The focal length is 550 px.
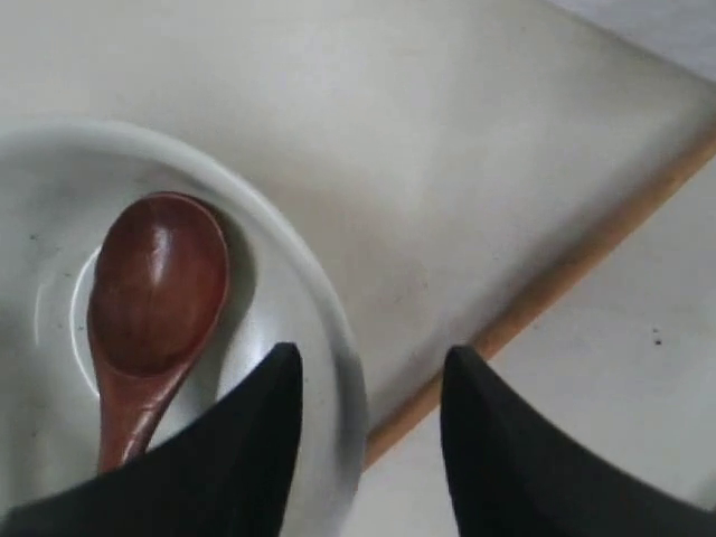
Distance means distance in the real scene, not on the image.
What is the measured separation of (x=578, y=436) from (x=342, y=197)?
101 millimetres

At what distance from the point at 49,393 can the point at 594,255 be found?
176mm

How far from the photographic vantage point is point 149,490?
62mm

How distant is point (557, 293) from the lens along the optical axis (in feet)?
0.53

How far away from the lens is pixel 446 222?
0.16m

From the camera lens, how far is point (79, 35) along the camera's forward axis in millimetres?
168

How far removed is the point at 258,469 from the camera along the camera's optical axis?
0.263 ft

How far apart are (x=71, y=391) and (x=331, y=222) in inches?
4.07

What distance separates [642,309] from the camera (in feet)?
0.52

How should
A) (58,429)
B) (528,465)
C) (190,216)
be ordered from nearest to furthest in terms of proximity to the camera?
(528,465) → (190,216) → (58,429)

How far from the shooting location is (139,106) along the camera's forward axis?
0.555 feet

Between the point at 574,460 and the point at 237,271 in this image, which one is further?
the point at 237,271

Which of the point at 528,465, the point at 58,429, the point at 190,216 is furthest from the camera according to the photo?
the point at 58,429

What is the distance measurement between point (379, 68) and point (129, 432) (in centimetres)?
12.3

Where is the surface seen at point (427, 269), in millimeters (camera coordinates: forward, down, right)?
(165, 7, 21)

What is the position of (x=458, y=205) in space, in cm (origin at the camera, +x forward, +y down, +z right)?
(16.1, -1.2, 3.0)

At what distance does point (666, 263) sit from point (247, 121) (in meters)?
0.13

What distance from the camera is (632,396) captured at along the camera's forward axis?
0.16 meters

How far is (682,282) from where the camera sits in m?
0.16

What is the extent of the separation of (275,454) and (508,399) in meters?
0.04

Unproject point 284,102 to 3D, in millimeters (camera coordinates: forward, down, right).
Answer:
(163, -43, -21)

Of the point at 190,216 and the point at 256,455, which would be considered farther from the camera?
the point at 190,216

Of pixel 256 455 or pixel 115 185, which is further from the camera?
pixel 115 185
